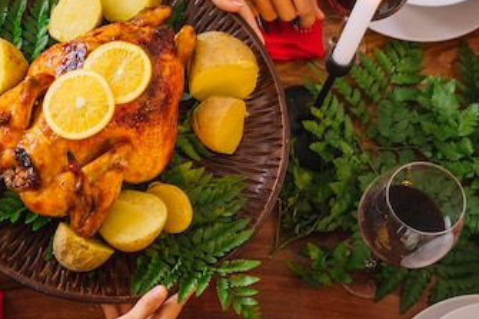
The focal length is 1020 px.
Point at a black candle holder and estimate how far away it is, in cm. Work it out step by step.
Location: (305, 112)
Edge pixels: (298, 162), (332, 49)
Size in pixels = √((332 - 298)² + (162 - 49)²) = 118 px
Real size ≈ 14.4 cm
Depth = focal length · real size / size in pixels = 1020 · 14.4 / 118 = 124.5 cm
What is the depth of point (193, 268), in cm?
110.3
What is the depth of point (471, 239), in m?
1.207
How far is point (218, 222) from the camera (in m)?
1.124
